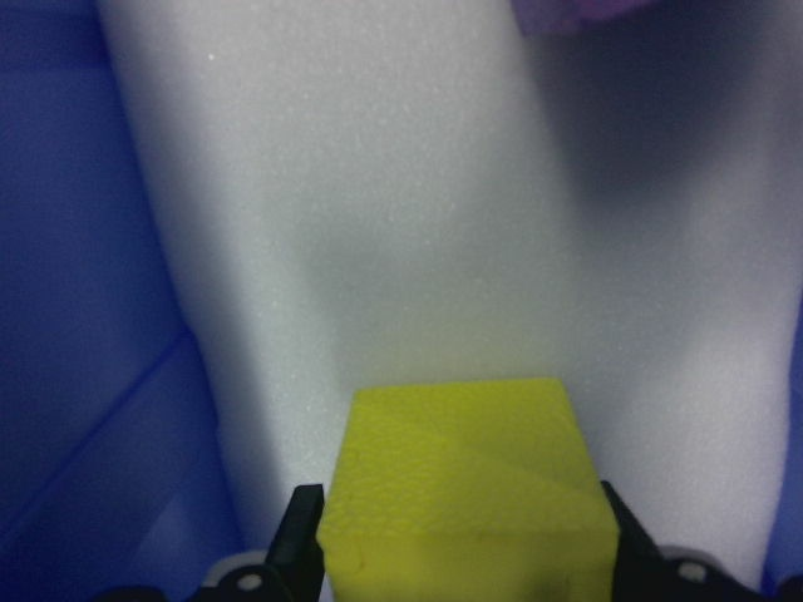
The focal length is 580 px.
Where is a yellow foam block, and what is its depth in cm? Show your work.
Pixel: (467, 498)
Edges: (331, 490), (601, 490)
Span in pixels = 601 - 331 = 270 px
Real span ≈ 5.7 cm
Distance = focal length * real span / span in pixels = 580 * 5.7 / 270 = 12.2 cm
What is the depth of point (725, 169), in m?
0.143
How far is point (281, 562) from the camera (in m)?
0.113
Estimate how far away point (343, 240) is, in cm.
15.6
